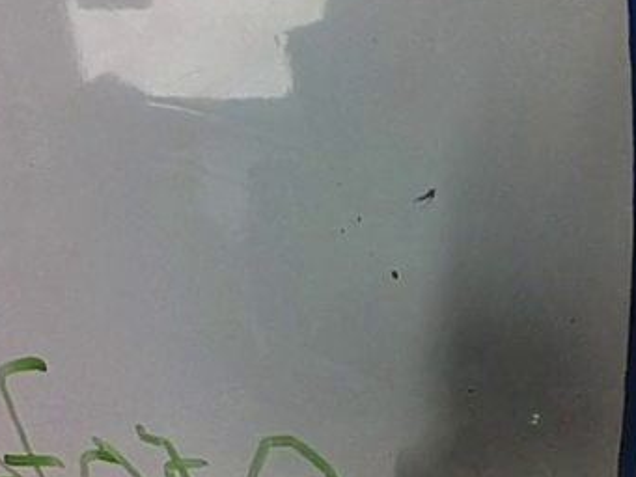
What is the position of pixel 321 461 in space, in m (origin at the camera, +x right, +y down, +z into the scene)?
(0.000, 0.046, 0.129)

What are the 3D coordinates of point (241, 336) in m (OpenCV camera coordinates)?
(-0.015, 0.018, 0.120)

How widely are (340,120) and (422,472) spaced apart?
0.075 m

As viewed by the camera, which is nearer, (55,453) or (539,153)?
(539,153)

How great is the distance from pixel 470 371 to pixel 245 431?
4.7 centimetres

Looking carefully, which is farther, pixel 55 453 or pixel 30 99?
pixel 55 453

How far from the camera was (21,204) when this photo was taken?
11.6 cm

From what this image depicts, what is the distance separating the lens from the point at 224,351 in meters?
0.122

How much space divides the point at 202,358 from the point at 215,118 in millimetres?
47

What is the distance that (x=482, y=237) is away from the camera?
108 millimetres

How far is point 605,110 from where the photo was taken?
3.85 inches

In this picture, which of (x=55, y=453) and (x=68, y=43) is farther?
(x=55, y=453)

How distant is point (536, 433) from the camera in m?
0.122

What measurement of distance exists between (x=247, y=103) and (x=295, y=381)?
2.09 inches

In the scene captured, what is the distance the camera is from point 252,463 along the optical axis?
0.130 meters

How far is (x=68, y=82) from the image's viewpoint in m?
0.106

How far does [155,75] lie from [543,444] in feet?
0.339

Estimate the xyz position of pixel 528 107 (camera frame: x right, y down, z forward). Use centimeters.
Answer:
(3.4, -2.2, 9.9)

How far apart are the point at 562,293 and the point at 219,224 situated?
0.063m

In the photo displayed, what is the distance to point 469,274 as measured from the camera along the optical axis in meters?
0.111

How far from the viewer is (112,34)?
0.102 metres
